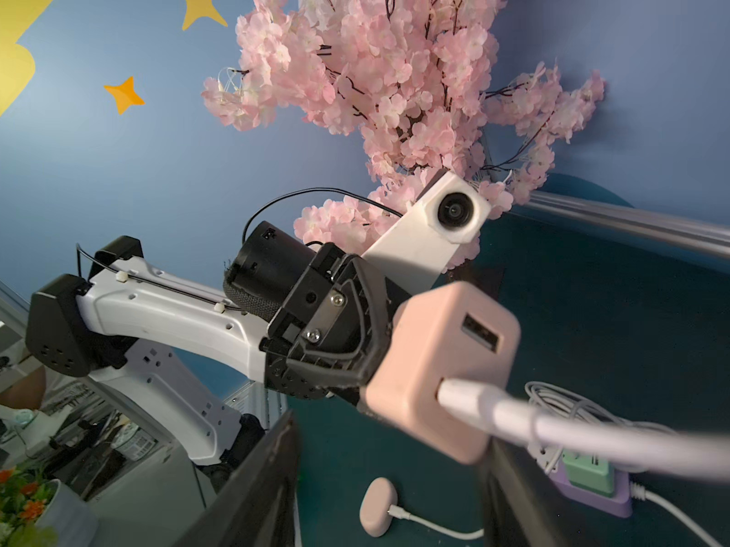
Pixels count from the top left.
**Question:** Roughly how much farther back than the spot at (382, 281) is the spot at (660, 55)?
**Answer:** 21.3 centimetres

**Question:** Roughly how much farther back than the spot at (711, 114) is the spot at (158, 152)?
**Answer:** 24.2 centimetres

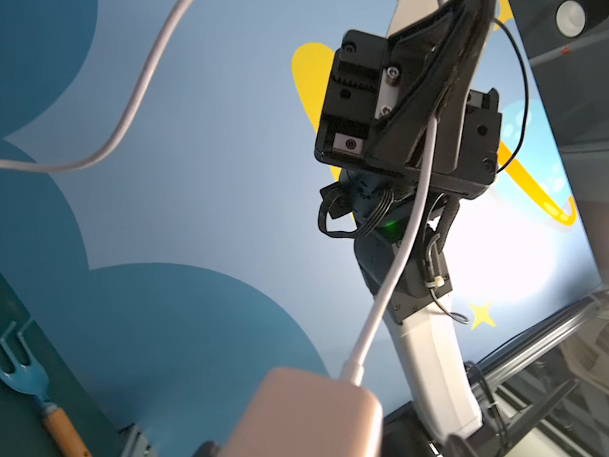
**Question:** Roughly how much farther back than the spot at (348, 84) is the spot at (164, 125)?
**Answer:** 39.5 centimetres

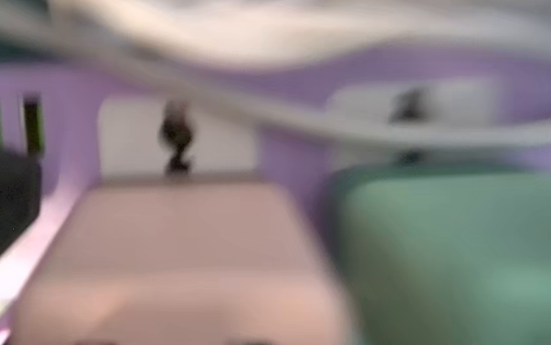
**Question:** Roughly how much farther back than the spot at (85, 323) is the spot at (523, 72)?
**Answer:** 7.1 centimetres

